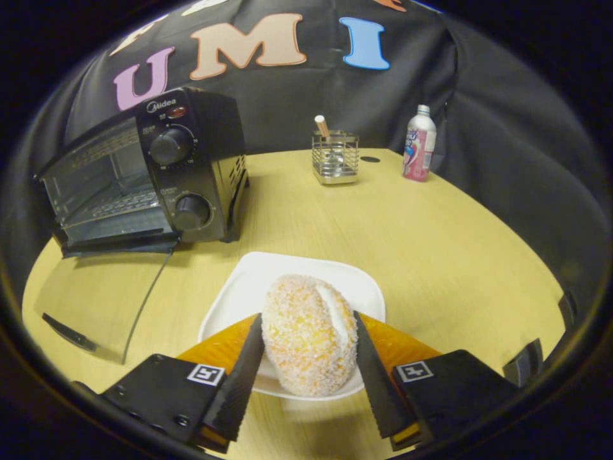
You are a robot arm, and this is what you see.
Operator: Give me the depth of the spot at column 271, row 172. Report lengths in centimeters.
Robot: 45.7 centimeters
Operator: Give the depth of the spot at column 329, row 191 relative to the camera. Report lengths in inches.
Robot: 14.3 inches
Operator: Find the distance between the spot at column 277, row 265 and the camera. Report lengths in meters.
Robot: 0.201 meters
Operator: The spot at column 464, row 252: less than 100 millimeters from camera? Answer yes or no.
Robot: No
